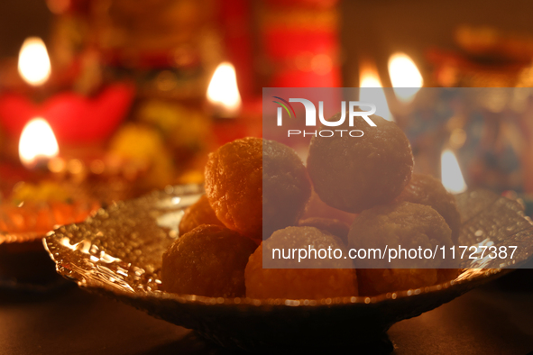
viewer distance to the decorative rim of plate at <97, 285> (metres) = 0.29
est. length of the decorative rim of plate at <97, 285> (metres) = 0.18
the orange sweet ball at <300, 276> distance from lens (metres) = 0.29
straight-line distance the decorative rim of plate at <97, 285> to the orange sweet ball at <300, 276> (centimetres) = 8
